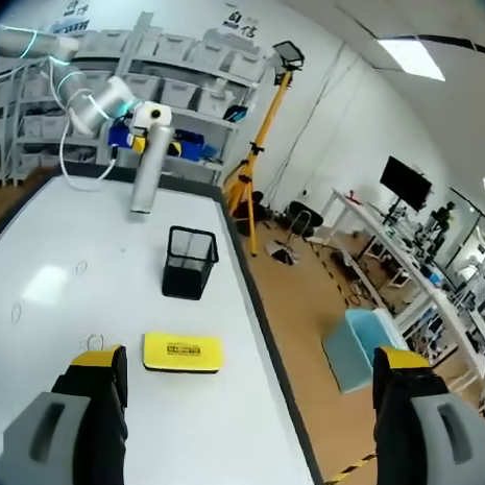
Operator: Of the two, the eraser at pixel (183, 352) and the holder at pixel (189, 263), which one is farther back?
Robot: The holder is the more distant one.
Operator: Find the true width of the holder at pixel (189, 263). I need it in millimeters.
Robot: I'd say 71 millimeters.
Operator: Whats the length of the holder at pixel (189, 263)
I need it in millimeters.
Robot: Around 119 millimeters long.
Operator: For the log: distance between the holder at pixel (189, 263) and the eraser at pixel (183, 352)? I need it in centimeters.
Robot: About 13 centimeters apart.
